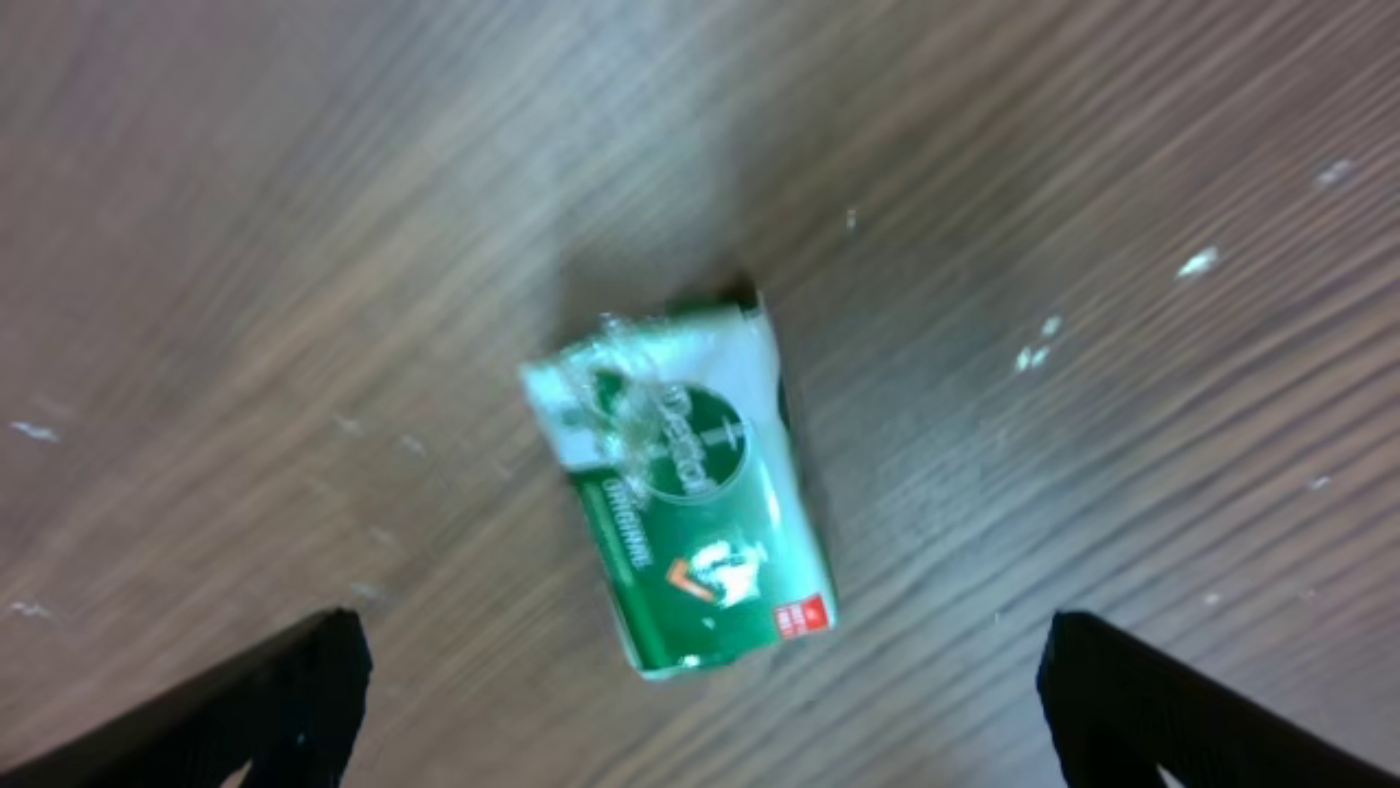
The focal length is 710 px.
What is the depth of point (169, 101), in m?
0.165
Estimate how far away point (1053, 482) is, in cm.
18.9
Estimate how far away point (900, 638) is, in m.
0.208
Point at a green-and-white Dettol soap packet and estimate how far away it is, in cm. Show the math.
Position in the image: (652, 397)
Endpoints: (590, 518), (793, 451)
Size in the image = sqrt((793 - 590)**2 + (518 - 451)**2) = 214 px
Real size ~ 4.9 cm
Distance from the camera = focal length * real size / size in the image = 710 * 4.9 / 214 = 16.3 cm
